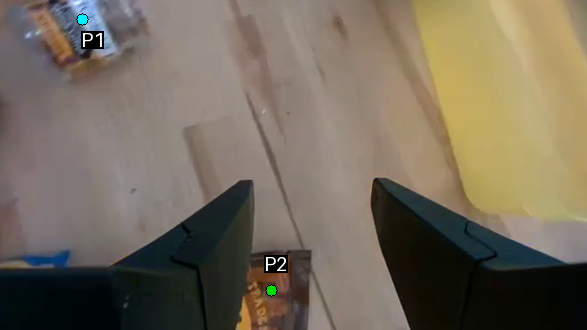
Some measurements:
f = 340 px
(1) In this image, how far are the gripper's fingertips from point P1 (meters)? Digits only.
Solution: 0.145
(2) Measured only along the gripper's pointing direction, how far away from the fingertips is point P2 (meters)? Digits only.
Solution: 0.046
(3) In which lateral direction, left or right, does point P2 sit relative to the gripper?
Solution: left
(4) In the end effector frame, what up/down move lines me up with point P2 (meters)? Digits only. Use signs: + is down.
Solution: 0.083
